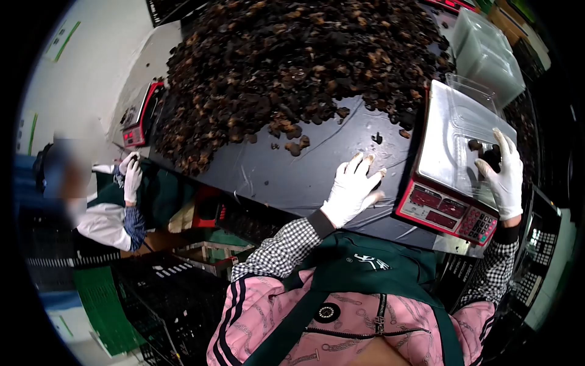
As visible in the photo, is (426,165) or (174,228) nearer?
(426,165)

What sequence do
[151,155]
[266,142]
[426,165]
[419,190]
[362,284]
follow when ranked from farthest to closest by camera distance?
[151,155] > [266,142] > [419,190] > [426,165] > [362,284]

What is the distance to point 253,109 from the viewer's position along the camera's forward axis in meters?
0.44

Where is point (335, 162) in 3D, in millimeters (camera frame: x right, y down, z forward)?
(87, -42, 436)

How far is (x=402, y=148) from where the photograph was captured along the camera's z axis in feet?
1.30

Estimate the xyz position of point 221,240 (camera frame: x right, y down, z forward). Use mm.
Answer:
(-658, 512, 1439)

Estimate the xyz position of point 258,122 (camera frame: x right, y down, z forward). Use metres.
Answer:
(-0.106, -0.153, 0.477)

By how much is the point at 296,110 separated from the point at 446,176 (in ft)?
1.20

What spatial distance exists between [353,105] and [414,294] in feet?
1.40

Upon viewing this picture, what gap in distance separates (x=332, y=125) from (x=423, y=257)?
41.8cm

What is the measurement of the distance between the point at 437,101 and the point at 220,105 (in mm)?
539

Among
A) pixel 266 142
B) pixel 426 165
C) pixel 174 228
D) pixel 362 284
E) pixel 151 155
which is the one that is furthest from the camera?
pixel 174 228

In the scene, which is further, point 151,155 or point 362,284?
point 151,155

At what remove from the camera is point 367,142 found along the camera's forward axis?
1.374ft

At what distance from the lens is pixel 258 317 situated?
0.623ft

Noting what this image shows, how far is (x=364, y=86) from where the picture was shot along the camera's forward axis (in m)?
0.41

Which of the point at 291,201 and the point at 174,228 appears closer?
the point at 291,201

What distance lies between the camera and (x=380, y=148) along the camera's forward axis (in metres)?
0.41

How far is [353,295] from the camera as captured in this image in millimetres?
207

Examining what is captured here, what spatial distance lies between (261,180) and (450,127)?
0.47m

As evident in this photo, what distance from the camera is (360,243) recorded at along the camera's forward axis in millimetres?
404

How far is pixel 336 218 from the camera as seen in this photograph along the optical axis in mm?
374

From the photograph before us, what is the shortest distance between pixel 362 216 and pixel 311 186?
0.14 metres
